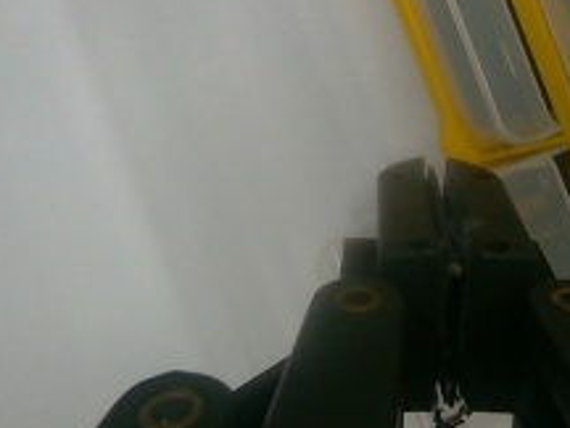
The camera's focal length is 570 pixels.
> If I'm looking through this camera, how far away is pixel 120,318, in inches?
~10.6 inches.
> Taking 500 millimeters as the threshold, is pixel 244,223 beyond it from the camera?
No.
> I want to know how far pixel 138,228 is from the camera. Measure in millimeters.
~270 millimeters.
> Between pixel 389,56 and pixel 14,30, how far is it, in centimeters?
~16.8 centimeters.
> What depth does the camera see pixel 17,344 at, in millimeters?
~271 millimeters.
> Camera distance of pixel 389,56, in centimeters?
~26.8 centimeters.
